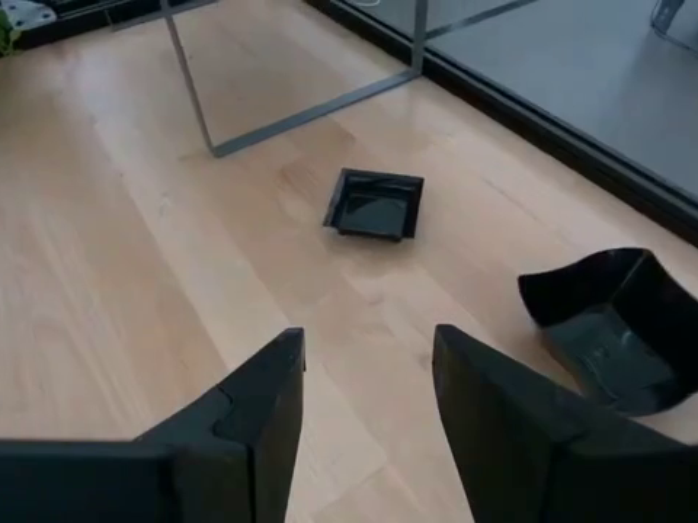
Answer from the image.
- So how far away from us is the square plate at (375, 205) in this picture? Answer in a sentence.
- The z-distance from the camera to the square plate at (375, 205) is 34.4 cm.
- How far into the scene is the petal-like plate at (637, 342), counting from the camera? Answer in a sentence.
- The camera sees the petal-like plate at (637, 342) at a depth of 28.0 cm.
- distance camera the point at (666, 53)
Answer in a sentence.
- Along the camera's viewing axis, the point at (666, 53) is 210.1 cm out.
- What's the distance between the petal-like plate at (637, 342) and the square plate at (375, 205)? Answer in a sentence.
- As the crow flies, the petal-like plate at (637, 342) to the square plate at (375, 205) is 18.3 cm.
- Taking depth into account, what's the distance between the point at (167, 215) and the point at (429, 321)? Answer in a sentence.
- The distance of the point at (167, 215) from the point at (429, 321) is about 21.0 cm.
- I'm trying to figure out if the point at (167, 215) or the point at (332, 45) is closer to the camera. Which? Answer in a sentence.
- Of the point at (167, 215) and the point at (332, 45), the one in front from the camera's view is the point at (167, 215).
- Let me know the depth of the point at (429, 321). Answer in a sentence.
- The range from the camera to the point at (429, 321) is 29.1 cm.
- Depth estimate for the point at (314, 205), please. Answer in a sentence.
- From the lens, the point at (314, 205) is about 35.8 cm away.
